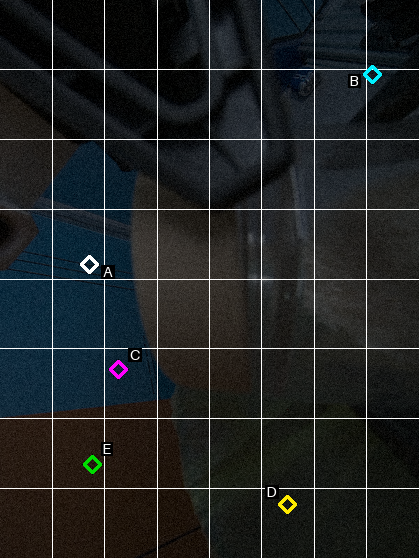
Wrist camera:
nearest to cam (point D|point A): point D
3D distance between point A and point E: 479 millimeters
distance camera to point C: 525 millimeters
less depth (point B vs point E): point E
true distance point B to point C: 791 millimeters
